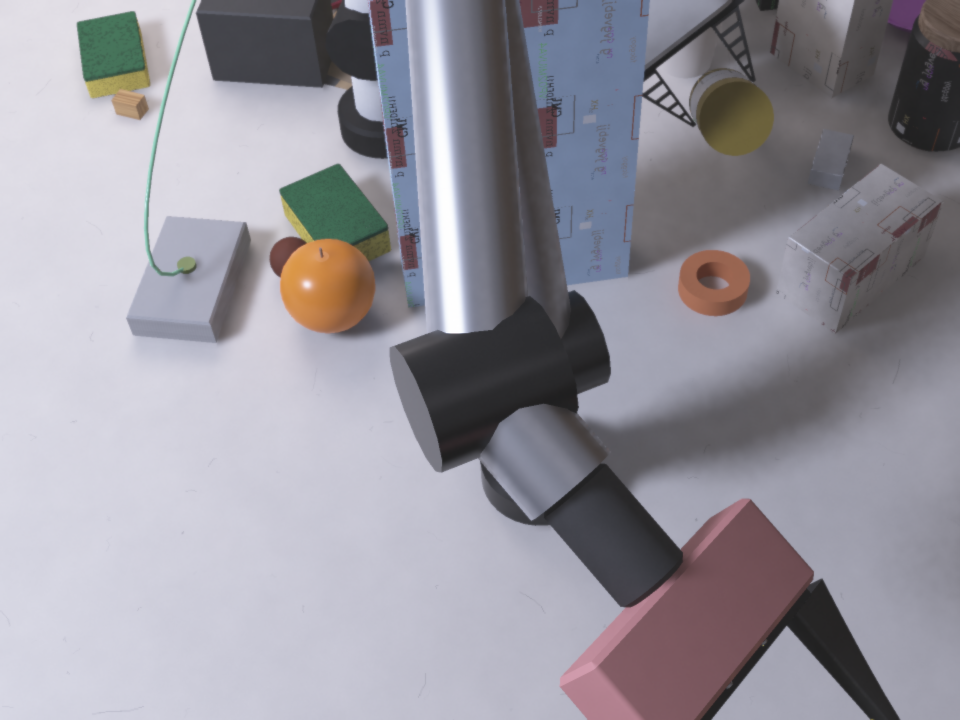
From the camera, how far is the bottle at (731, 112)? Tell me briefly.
Around 104.9 cm.

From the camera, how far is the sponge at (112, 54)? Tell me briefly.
Around 132.3 cm.

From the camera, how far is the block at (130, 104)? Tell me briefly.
Around 129.0 cm.

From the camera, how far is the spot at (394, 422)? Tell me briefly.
Around 106.3 cm.

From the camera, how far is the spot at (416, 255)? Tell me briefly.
Around 108.6 cm.

